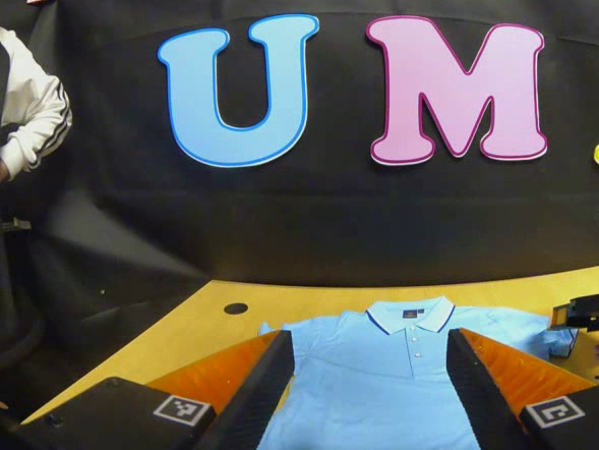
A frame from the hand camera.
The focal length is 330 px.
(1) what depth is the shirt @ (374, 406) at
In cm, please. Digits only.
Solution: 35.6
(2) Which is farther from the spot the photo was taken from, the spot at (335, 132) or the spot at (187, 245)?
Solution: spot at (187, 245)
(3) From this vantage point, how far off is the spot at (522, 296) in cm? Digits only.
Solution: 55.3
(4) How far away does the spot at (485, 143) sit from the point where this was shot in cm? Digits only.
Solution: 52.4
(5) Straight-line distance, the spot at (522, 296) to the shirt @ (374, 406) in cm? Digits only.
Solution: 42.4
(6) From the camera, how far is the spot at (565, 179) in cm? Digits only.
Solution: 51.7
